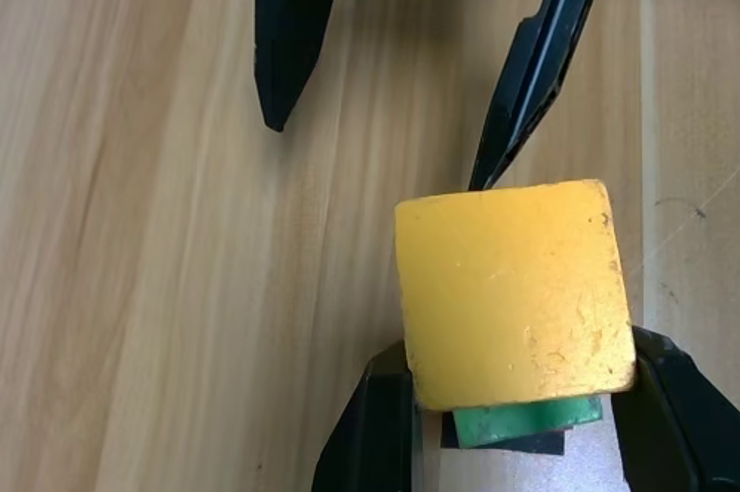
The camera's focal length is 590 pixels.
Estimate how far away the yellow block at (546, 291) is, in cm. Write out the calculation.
Real span ≈ 4.3 cm
Endpoints: (404, 307), (624, 283)
Span in the image = √((624 - 404)² + (307 - 283)²) = 221 px
Depth = focal length · real span / span in the image = 590 · 4.3 / 221 = 11.5 cm
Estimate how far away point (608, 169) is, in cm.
26.1
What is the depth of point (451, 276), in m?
0.114
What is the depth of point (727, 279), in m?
0.254
